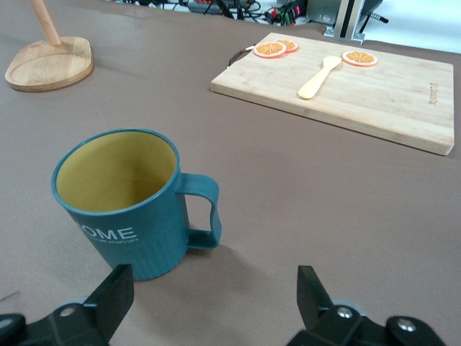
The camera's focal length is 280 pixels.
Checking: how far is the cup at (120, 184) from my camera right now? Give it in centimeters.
about 24.6 centimeters
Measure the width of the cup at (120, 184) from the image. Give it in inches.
about 3.1 inches
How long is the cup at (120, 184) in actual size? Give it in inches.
about 4.6 inches
